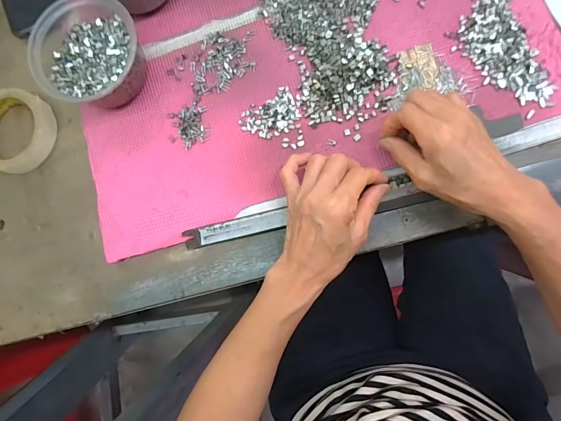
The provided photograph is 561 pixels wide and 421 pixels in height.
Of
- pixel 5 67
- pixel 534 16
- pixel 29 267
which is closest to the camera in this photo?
pixel 534 16

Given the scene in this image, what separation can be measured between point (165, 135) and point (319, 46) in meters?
0.20

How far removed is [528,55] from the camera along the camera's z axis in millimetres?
349

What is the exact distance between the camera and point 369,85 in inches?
14.52

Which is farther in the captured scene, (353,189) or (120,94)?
(120,94)

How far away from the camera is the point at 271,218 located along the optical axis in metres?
0.36

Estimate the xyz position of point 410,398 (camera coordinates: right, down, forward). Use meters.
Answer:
(0.147, 0.214, 0.387)

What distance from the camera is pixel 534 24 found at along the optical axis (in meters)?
0.36

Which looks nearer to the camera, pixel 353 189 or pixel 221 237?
pixel 353 189

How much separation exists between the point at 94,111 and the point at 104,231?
0.15 meters

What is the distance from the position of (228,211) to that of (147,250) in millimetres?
101

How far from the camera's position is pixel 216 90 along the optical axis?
1.304ft

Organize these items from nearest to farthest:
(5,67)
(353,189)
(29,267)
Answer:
(353,189), (29,267), (5,67)

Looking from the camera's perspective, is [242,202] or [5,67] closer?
[242,202]

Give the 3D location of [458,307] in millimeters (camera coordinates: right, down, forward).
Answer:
(238, 129, 455)

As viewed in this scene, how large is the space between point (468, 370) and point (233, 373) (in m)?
0.32

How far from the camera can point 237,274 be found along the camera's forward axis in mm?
379

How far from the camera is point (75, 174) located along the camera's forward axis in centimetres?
42.2

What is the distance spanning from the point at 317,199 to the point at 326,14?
0.737ft

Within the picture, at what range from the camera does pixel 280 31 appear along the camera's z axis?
1.292 ft

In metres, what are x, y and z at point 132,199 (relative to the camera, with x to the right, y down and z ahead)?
(-0.167, -0.012, 0.394)

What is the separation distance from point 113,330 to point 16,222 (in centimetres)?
60.1

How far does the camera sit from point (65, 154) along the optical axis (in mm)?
430
